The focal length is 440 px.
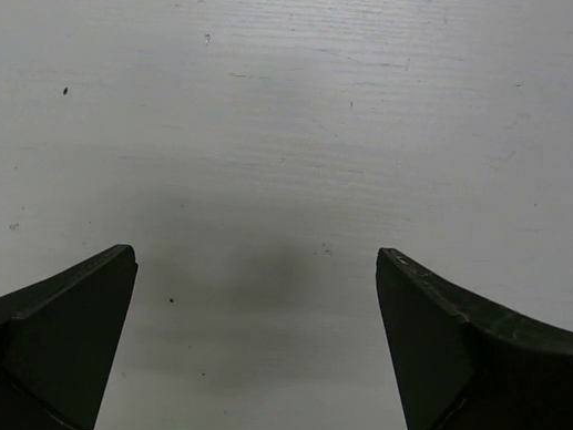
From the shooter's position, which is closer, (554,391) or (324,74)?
(554,391)

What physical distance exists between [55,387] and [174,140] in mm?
142

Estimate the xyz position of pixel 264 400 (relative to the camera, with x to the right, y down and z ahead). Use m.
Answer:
(-0.013, 0.110, 0.259)

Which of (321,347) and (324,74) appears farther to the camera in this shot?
(321,347)

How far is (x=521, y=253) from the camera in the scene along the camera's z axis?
23.7cm

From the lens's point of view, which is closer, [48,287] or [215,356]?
[48,287]

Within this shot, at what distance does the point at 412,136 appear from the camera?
21.8cm

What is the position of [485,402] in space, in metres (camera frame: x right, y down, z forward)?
(0.034, 0.032, 0.075)

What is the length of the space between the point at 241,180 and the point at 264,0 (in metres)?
0.086

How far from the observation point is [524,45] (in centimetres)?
20.8

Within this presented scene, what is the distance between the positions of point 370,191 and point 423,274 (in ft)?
0.370

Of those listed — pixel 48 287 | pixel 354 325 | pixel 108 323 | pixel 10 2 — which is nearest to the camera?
pixel 48 287

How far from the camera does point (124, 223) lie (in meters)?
0.227

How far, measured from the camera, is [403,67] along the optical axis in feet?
0.686

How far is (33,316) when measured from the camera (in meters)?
0.087

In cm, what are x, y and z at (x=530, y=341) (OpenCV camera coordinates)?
(3.9, 2.0, 7.1)

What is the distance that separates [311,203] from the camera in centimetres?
22.7

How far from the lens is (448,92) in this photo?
0.213 m

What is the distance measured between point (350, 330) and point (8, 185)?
201mm

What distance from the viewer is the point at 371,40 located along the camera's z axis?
206 mm

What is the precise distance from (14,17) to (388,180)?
0.650 ft

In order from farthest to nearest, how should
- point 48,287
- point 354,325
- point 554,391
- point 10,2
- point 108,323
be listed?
point 354,325 → point 10,2 → point 108,323 → point 48,287 → point 554,391

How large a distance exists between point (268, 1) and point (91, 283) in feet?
0.497
